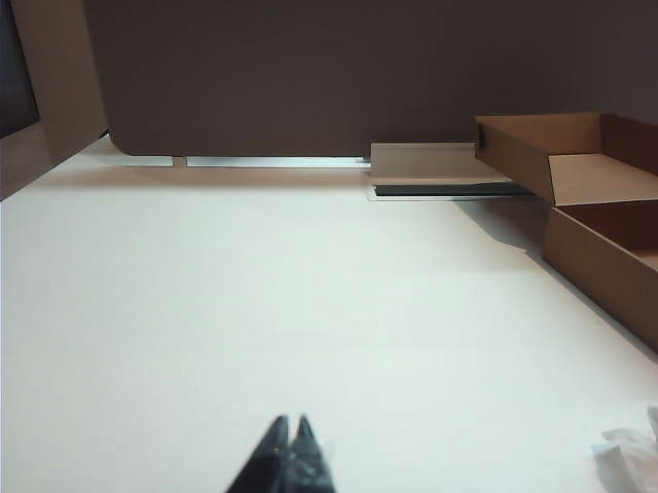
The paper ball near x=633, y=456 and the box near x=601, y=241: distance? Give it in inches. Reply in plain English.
From the paper ball near x=633, y=456 to the box near x=601, y=241 it is 8.4 inches.
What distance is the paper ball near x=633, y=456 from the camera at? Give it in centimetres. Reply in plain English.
Relative to the camera, the paper ball near x=633, y=456 sits at a depth of 26.0 centimetres.
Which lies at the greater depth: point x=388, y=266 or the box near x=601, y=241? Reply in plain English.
Between point x=388, y=266 and the box near x=601, y=241, the object deeper in the scene is point x=388, y=266.
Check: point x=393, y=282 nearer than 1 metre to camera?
Yes
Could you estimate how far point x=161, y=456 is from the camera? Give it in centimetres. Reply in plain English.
The distance from the camera to point x=161, y=456 is 28.1 centimetres.
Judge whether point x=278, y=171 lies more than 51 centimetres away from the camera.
Yes
